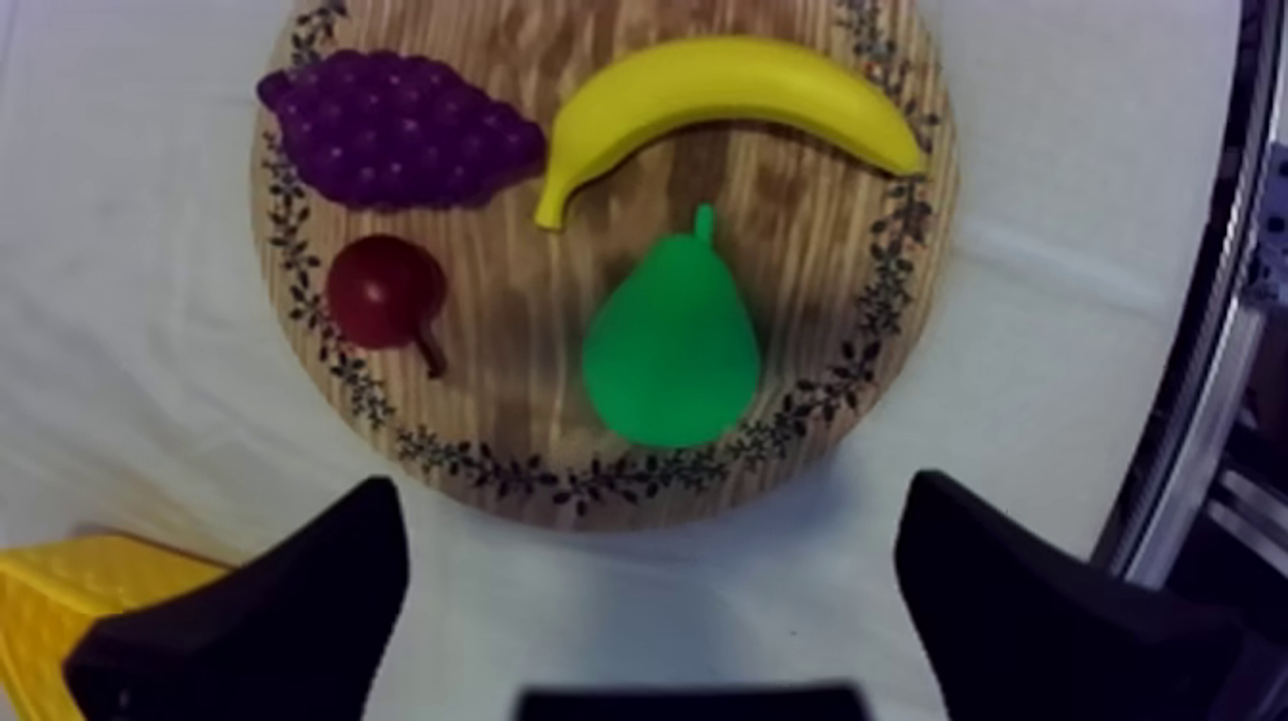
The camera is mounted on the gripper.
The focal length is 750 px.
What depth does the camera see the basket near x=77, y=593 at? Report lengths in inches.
12 in
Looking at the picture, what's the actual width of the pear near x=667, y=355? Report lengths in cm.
7 cm
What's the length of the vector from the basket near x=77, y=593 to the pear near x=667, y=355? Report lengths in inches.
14 in
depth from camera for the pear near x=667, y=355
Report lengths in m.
0.28 m
